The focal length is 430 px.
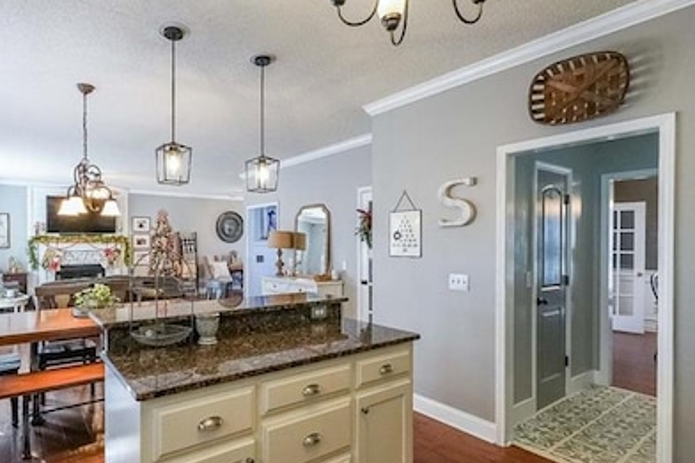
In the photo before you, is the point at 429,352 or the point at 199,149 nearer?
the point at 429,352

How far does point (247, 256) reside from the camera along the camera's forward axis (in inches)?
292

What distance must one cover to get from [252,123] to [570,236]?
3105mm

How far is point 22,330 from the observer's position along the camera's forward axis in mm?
2663

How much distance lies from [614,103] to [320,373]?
221cm

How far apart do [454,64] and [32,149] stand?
529cm

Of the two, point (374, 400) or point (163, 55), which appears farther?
point (163, 55)

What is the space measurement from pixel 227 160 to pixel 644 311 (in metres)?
6.55

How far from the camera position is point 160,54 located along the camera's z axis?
269cm

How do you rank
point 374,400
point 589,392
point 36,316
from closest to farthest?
point 374,400 < point 36,316 < point 589,392

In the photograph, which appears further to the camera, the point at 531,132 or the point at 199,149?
the point at 199,149

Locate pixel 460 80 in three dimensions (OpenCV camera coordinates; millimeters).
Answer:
(770, -1102, 3454)

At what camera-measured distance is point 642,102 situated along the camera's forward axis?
2706 millimetres

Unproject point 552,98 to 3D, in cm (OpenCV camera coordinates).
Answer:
(119, -80, 297)

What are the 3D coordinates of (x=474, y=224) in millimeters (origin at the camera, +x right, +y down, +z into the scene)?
(865, -41, 3376)

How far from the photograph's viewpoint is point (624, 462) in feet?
10.0

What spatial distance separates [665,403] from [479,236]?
1.36 meters

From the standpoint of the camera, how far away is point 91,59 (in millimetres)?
2687

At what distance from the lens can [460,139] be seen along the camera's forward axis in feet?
11.4

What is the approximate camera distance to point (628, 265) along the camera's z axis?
752 cm

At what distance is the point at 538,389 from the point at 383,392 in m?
2.05

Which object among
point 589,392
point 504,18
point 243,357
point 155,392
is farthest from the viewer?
point 589,392

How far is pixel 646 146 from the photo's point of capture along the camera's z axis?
4.26 m
